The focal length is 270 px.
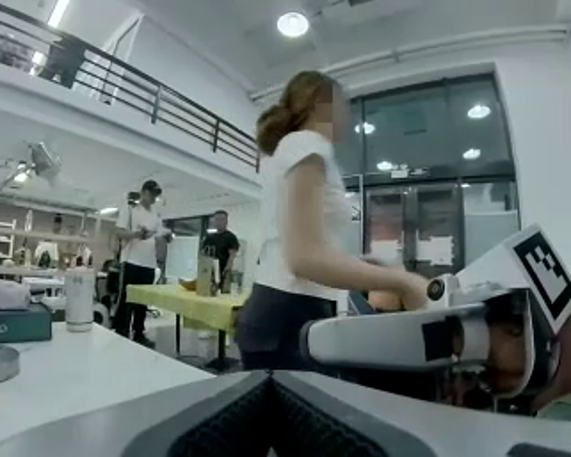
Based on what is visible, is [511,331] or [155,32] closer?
[511,331]

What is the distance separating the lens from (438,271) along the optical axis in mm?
4003

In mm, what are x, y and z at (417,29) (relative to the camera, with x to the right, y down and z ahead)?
(2331, -3498, 3919)

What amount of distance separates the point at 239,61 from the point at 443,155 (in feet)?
14.283

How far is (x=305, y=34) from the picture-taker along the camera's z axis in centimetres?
474.0

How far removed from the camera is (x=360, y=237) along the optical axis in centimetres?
476.0

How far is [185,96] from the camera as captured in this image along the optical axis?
407.1 centimetres

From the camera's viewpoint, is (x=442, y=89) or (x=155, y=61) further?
(x=442, y=89)

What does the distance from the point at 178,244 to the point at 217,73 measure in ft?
13.885

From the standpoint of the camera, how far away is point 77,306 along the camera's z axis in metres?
0.610

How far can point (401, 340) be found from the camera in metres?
0.129

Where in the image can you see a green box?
(0,322)

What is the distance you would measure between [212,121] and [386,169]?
3.270 meters

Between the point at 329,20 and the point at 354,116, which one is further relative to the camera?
the point at 354,116

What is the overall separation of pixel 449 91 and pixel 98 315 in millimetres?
6314

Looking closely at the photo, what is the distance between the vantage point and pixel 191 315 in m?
1.588

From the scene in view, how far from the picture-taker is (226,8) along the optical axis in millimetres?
4154

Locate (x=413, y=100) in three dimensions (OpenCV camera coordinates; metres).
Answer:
(2.397, -2.398, 4.573)
